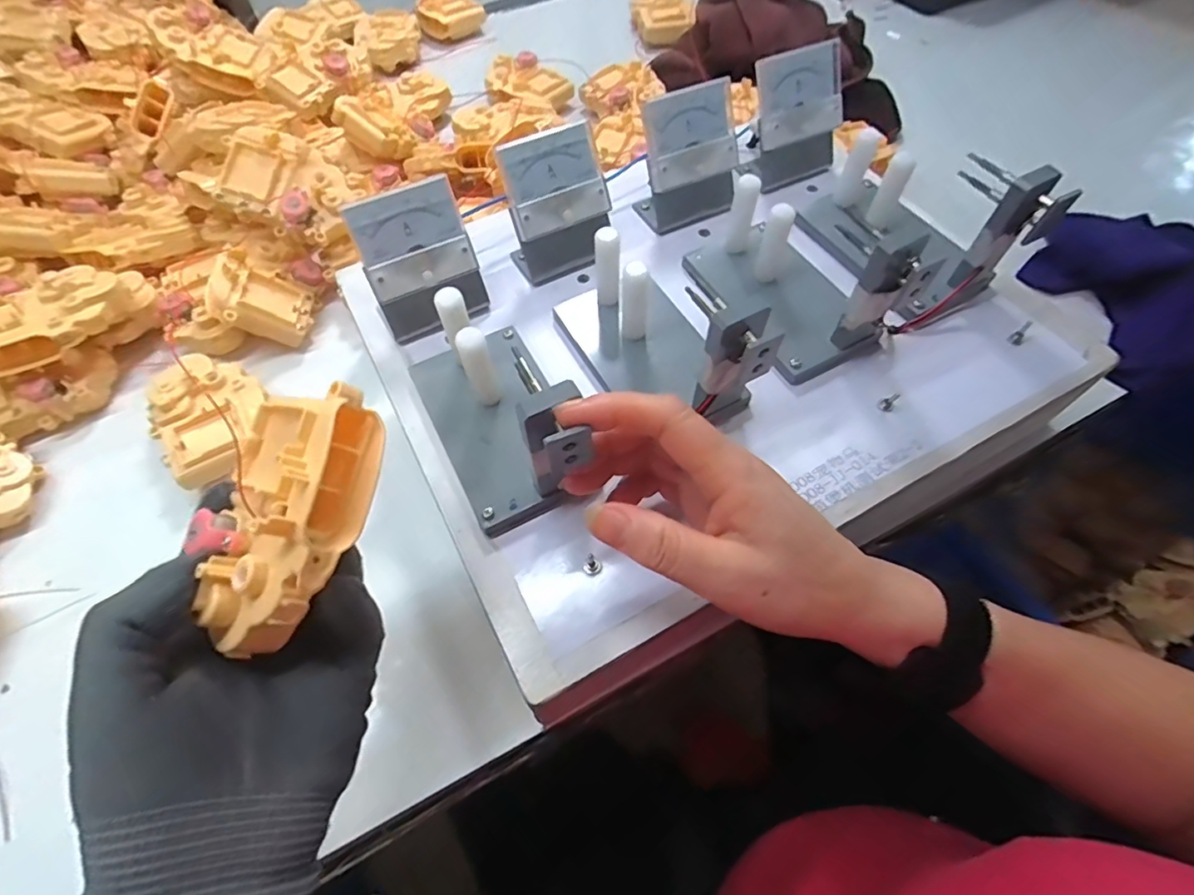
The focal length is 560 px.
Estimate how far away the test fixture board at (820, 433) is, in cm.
33.7
